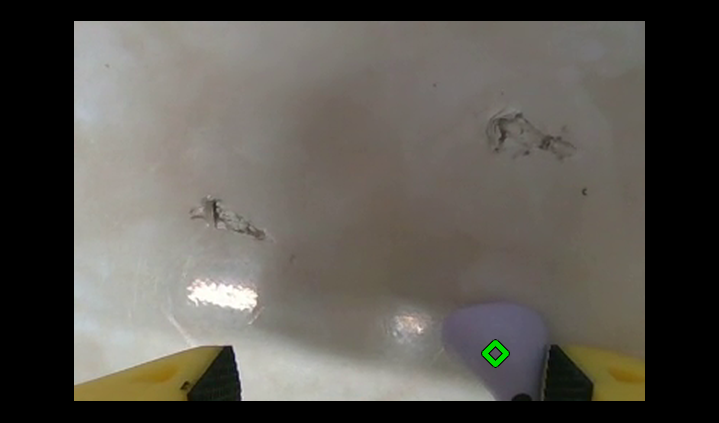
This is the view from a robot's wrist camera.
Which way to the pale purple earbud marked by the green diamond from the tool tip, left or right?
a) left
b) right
b) right
